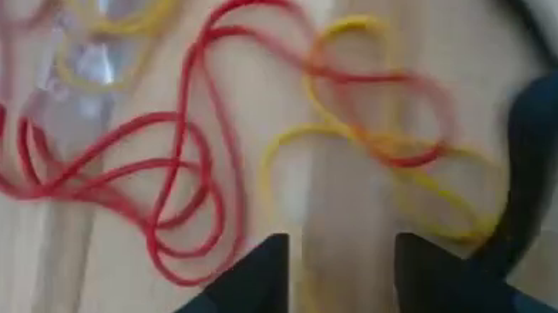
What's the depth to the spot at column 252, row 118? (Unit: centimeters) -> 13 cm
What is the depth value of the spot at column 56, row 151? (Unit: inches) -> 6 in
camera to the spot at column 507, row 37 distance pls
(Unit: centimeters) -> 11 cm
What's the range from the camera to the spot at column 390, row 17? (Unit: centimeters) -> 12 cm
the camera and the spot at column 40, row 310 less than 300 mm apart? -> yes
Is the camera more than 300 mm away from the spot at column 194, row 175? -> no
